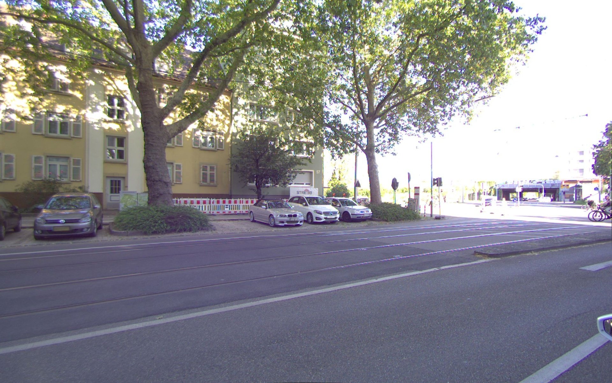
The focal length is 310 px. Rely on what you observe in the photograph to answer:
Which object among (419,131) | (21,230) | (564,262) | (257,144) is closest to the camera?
(564,262)

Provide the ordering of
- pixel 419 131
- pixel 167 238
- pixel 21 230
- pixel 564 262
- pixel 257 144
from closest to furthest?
pixel 564 262
pixel 167 238
pixel 21 230
pixel 257 144
pixel 419 131

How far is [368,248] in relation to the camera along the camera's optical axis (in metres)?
8.30

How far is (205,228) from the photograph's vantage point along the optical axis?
1372cm

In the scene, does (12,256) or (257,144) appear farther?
(257,144)

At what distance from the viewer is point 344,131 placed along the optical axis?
764 inches

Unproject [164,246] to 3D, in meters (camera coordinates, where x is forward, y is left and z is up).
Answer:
(8.47, 3.87, -1.37)

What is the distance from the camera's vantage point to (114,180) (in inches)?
920

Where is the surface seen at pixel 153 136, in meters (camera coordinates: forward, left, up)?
(14.00, 6.92, 2.44)

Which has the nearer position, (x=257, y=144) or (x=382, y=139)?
(x=257, y=144)

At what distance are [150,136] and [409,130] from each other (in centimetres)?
2382

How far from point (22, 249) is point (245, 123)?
21698 mm

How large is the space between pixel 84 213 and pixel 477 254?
12.7 meters

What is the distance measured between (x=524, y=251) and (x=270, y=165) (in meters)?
18.5

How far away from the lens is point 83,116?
22.2 metres

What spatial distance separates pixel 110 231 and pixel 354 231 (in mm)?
9545

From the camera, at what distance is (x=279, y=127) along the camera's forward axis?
1189 inches

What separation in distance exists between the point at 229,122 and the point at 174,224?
16.7 metres

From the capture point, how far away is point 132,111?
2375 cm

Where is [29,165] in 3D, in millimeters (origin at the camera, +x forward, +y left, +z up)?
(20665, 18338, 1778)

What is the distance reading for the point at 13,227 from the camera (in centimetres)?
1272

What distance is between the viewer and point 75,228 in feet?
35.9

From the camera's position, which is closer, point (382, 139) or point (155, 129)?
point (155, 129)
